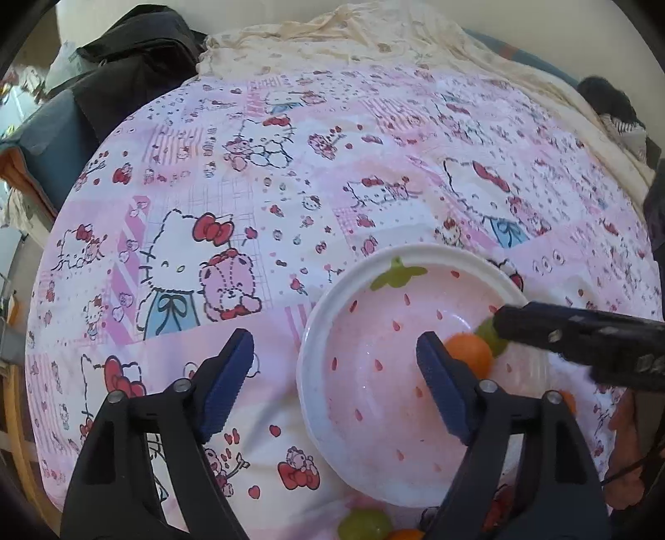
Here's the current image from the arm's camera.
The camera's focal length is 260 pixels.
the spot at pixel (x=405, y=72) or the spot at pixel (x=326, y=234) farther away - the spot at pixel (x=405, y=72)
the spot at pixel (x=429, y=258) observed depth - 20 cm
the spot at pixel (x=541, y=172) camera depth - 29 cm
the spot at pixel (x=135, y=237) depth - 19 cm
the spot at pixel (x=185, y=335) z-depth - 15 cm
